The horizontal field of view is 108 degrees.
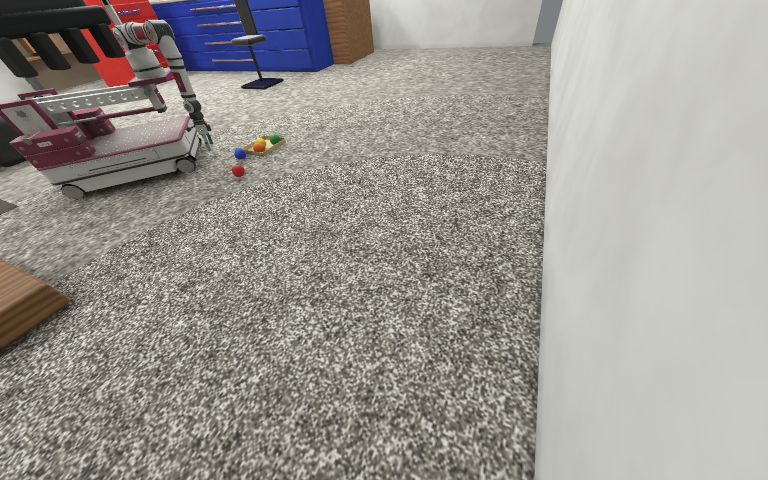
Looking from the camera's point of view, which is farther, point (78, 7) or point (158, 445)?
point (78, 7)

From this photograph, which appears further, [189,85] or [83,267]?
[189,85]

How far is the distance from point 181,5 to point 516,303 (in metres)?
5.875

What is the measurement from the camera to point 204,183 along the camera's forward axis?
1.831 m

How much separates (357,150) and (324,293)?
1.244 meters

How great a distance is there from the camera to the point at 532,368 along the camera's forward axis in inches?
32.40

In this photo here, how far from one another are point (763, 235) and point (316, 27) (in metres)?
4.655

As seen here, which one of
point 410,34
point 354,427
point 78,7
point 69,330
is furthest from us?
point 410,34

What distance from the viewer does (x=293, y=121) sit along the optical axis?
100.54 inches

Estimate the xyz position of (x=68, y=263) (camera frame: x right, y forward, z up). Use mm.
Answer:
(-1534, 1355, -114)

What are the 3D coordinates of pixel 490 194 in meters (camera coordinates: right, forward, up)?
(0.562, 1.472, 0.240)

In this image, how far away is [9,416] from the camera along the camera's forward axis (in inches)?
33.49

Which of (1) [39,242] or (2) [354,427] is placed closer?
(2) [354,427]

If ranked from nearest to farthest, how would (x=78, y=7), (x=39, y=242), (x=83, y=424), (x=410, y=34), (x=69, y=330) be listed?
(x=83, y=424), (x=69, y=330), (x=78, y=7), (x=39, y=242), (x=410, y=34)

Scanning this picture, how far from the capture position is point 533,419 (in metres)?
0.731

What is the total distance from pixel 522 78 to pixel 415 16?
97.88 inches

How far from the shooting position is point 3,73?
415.9 cm

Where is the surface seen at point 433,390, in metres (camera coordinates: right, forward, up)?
(0.142, 0.802, -0.433)

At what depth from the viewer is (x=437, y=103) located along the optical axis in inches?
101.43

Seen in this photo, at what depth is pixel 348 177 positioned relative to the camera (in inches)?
68.04

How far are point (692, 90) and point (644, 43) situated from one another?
0.327 metres

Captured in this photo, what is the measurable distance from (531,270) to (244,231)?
1.338 m

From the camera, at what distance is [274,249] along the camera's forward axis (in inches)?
51.24
